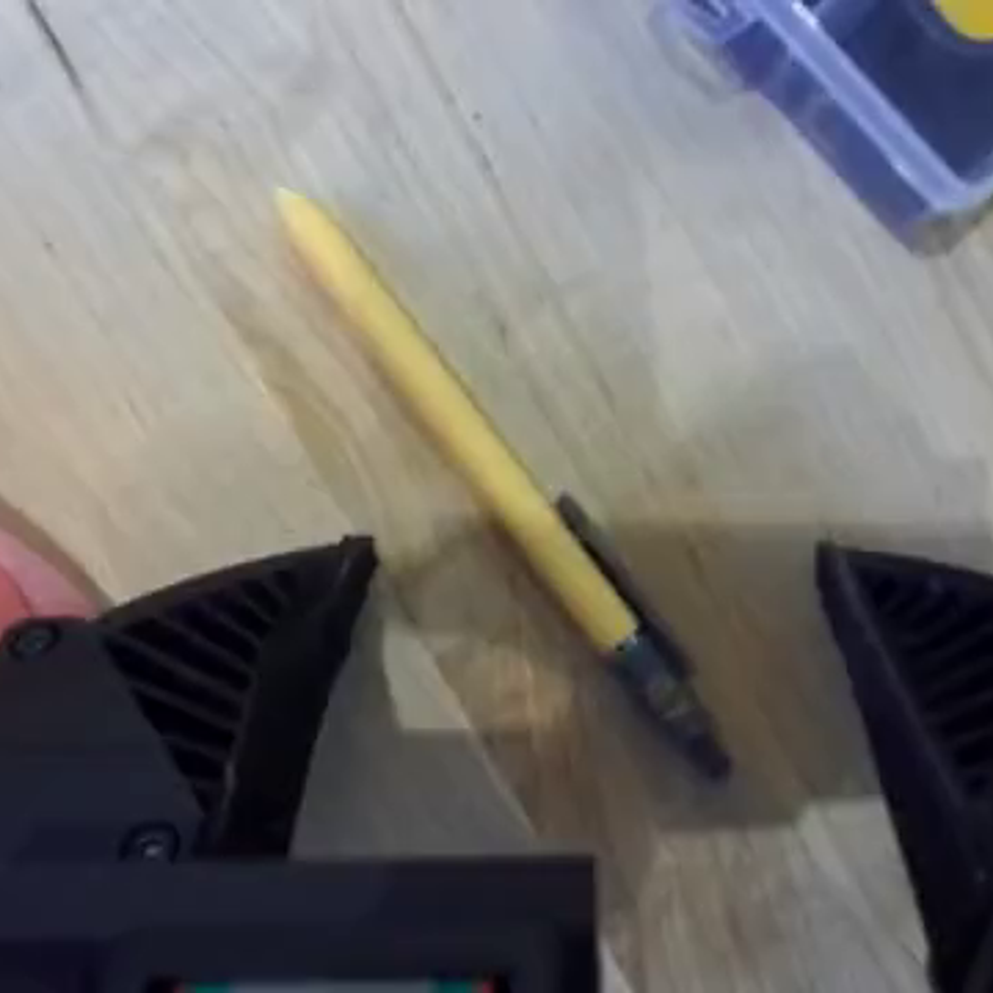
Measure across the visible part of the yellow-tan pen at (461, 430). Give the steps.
Actual span ≈ 14.8 cm
Opposite edges: (277, 195), (726, 768)
Span in the image = √((726 - 277)² + (768 - 195)²) = 728 px
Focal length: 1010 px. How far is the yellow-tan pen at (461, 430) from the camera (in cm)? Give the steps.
Depth = focal length · actual span / span in the image = 1010 · 14.8 / 728 = 20.5 cm
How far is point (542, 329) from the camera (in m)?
0.210
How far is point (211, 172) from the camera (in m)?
0.208
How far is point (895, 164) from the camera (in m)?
0.187
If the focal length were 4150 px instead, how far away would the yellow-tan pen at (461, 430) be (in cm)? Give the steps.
Depth = focal length · actual span / span in the image = 4150 · 14.8 / 728 = 84.4 cm
